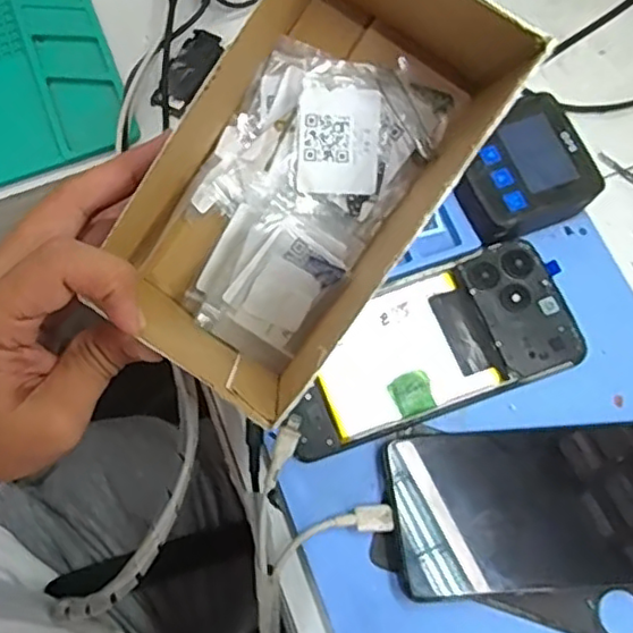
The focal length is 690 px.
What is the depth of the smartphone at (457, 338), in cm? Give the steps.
Edges: (293, 414), (571, 312)
Real size across the line of sight ≈ 15.7 cm
Apparent size = √((571 - 293)² + (414 - 312)²) = 296 px
Distance = focal length × real size / apparent size = 690 × 15.7 / 296 = 36.6 cm
